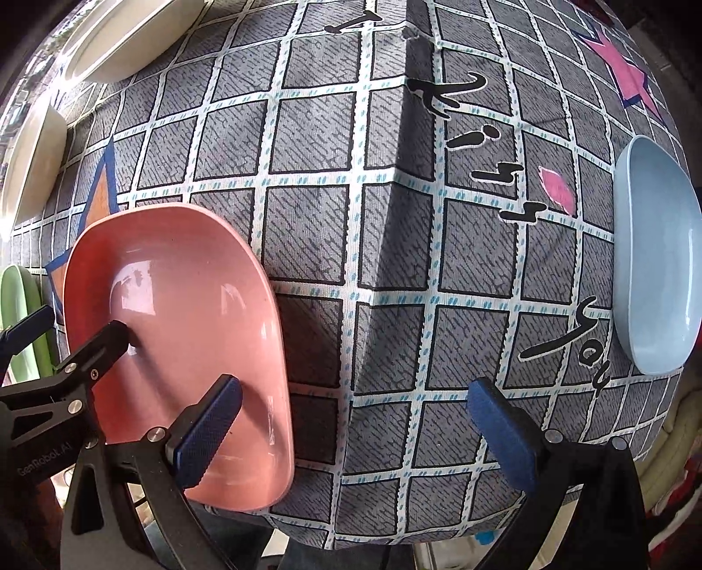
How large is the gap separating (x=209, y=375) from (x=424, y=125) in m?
0.140

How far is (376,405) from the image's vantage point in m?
0.105

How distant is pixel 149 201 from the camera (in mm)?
98

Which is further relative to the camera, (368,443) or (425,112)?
(368,443)

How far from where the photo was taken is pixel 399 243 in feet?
0.307

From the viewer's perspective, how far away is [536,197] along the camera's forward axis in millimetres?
93

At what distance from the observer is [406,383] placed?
0.348 ft

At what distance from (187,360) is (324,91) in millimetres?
132

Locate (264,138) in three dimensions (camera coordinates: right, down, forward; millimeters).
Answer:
(-37, -66, 94)

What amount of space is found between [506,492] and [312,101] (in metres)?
0.221

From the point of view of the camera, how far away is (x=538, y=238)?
95mm

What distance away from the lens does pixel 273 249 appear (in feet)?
0.328

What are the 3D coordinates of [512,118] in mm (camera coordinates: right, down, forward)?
(73, -83, 87)

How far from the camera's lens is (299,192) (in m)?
0.095

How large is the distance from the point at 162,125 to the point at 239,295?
0.105 m

